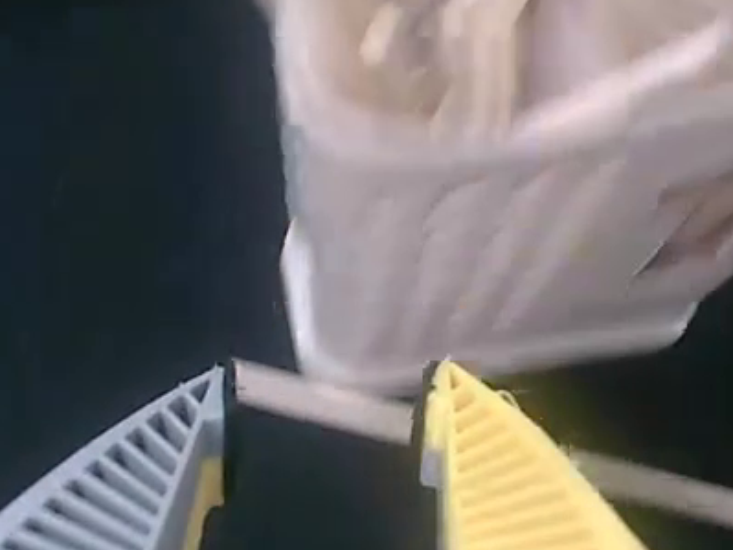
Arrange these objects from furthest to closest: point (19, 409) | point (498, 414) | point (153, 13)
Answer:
point (153, 13), point (19, 409), point (498, 414)

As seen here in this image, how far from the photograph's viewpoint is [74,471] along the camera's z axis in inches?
3.87

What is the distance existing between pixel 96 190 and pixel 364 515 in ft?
0.500

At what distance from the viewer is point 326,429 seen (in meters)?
0.280

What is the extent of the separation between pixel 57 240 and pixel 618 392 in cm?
20.5

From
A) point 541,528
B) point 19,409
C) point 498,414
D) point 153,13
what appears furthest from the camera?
point 153,13

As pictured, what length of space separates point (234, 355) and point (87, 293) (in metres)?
0.058

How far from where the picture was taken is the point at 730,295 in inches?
12.32

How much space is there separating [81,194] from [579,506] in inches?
9.96

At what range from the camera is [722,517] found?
28.1 centimetres

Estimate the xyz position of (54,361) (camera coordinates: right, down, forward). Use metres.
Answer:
(-0.107, 0.030, 0.282)

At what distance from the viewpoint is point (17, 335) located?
0.285m

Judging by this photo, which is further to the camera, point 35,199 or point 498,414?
point 35,199

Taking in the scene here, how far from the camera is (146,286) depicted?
29.5 cm

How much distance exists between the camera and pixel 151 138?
1.045 ft

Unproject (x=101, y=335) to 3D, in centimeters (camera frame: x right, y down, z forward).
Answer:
(-9.2, 2.1, 28.7)

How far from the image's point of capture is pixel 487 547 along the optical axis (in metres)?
0.092

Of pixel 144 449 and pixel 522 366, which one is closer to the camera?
pixel 144 449

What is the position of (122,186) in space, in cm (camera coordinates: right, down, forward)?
(-9.2, -3.3, 31.0)

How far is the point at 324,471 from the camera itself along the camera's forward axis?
275mm

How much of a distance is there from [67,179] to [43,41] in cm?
6.8

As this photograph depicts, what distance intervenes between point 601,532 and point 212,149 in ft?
0.824

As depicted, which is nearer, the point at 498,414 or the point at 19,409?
the point at 498,414
